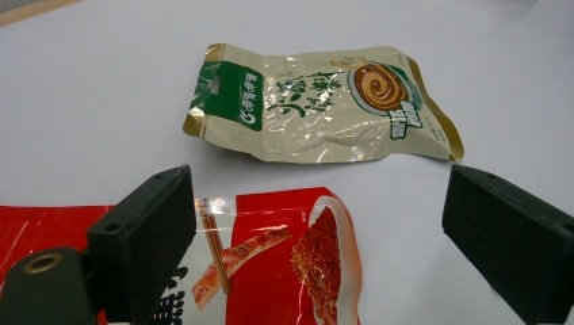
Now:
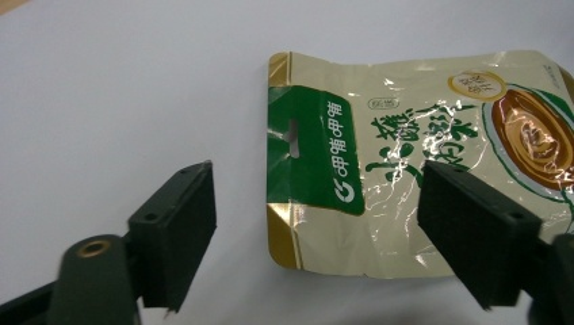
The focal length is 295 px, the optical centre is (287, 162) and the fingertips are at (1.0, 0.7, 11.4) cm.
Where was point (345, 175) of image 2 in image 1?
[251, 110]
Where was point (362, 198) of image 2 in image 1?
[260, 123]
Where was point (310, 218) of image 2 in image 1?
[216, 121]
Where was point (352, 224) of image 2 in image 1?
[249, 132]
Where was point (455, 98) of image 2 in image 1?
[333, 68]
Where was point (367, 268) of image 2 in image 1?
[253, 152]
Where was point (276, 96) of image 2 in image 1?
[209, 66]
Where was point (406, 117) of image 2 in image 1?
[299, 79]
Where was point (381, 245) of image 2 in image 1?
[268, 146]
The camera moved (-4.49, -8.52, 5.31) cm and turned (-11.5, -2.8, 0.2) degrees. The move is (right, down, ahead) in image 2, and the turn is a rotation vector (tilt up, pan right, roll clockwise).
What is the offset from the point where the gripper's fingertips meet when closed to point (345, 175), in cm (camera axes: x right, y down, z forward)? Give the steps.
Same point in image 1: (251, 110)
Lens distortion: small
With the camera's turn undone = (251, 110) rotated by (11.5, 2.8, -0.2) degrees = (264, 46)
Parallax in y = 46 - 175 = -129 px
Pixels from centre = 46 - 162 = -116 px
Depth = (focal length * move down - pixels from centre * move ahead) / parallax = (295 * (-8.52) - (-116) * 5.31) / (-129) = (-2513.4 - (-615.96)) / (-129) = -1897.44 / (-129) = 14.7 cm
Right of the camera = (x - centre x) * depth / focal length = (345 - 287) * 14.7 / 295 = 2.9 cm
Down from the camera = (y - centre y) * depth / focal length = (175 - 162) * 14.7 / 295 = 0.6 cm
From the fingertips = (right, down, depth) - fingertips = (2.9, 0.6, 14.7) - (1.0, 0.7, 11.4) = (1.9, -0.1, 3.3) cm
Is that point where the fingertips would close? no
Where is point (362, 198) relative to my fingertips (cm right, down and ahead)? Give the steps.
Same point in image 1: (260, 123)
Lens distortion: small
With the camera's turn undone = (260, 123) rotated by (11.5, 2.8, -0.2) degrees = (273, 61)
Parallax in y = 61 - 198 = -137 px
Pixels from centre = 61 - 162 = -101 px
Depth = (focal length * move down - pixels from centre * move ahead) / parallax = (295 * (-8.52) - (-101) * 5.31) / (-137) = (-2513.4 - (-536.31)) / (-137) = -1977.09 / (-137) = 14.4 cm
Right of the camera = (x - centre x) * depth / focal length = (362 - 287) * 14.4 / 295 = 3.7 cm
Down from the camera = (y - centre y) * depth / focal length = (198 - 162) * 14.4 / 295 = 1.8 cm
From the fingertips = (right, down, depth) - fingertips = (3.7, 1.8, 14.4) - (1.0, 0.7, 11.4) = (2.7, 1.1, 3.0) cm
Is that point where the fingertips would close? no
